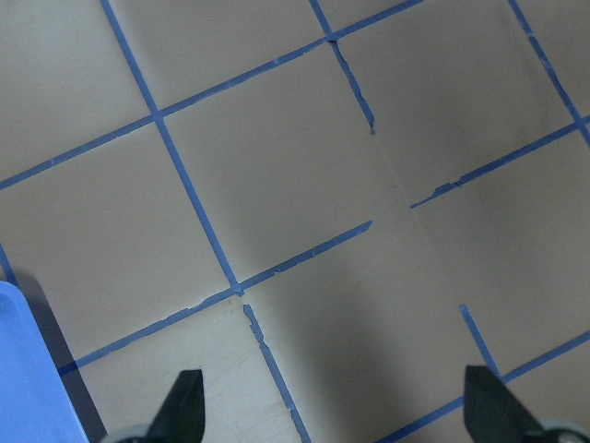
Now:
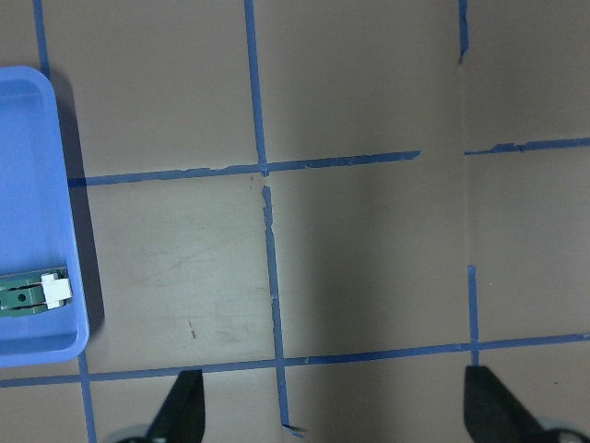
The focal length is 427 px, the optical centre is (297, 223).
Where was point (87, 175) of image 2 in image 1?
[75, 358]
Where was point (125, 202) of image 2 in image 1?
[119, 370]
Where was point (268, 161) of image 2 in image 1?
[239, 280]
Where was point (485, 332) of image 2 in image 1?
[503, 364]
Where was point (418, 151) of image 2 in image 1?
[370, 221]
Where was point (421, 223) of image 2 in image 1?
[399, 284]
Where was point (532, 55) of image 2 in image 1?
[431, 105]
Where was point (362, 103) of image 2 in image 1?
[304, 199]
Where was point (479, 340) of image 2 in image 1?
[501, 373]
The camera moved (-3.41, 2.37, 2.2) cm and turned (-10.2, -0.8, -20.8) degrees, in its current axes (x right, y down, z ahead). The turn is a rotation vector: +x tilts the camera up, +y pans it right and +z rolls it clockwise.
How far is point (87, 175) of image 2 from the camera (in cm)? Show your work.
Same point in image 1: (75, 358)
Lens distortion: small
Without the rotation = (75, 358) rotated by (10.2, 0.8, 20.8) degrees = (68, 196)
Parallax in y = 196 - 175 = 21 px
Pixels from centre = 196 - 223 = -27 px
Depth = (focal length × move down - pixels from centre × move ahead) / parallax = (427 × 2.37 - (-27) × 2.2) / 21 = (1011.99 - (-59.4)) / 21 = 1071.39 / 21 = 51.0 cm
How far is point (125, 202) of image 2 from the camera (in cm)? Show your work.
Same point in image 1: (119, 370)
Lens distortion: small
Without the rotation = (119, 370) rotated by (10.2, 0.8, 20.8) degrees = (105, 222)
Parallax in x = 105 - 125 = -20 px
Pixels from centre = 105 - 297 = -192 px
Depth = (focal length × move right - pixels from centre × move ahead) / parallax = (427 × (-3.41) - (-192) × 2.2) / (-20) = (-1456.07 - (-422.4)) / (-20) = -1033.67 / (-20) = 51.7 cm
